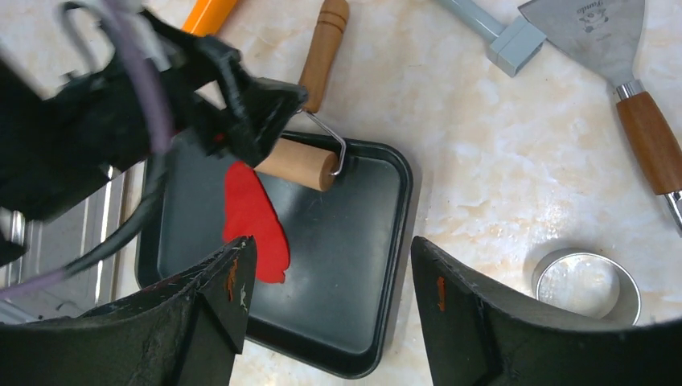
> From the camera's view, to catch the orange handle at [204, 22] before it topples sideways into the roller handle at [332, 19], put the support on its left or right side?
right
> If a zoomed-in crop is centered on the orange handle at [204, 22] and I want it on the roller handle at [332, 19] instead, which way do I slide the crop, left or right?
right
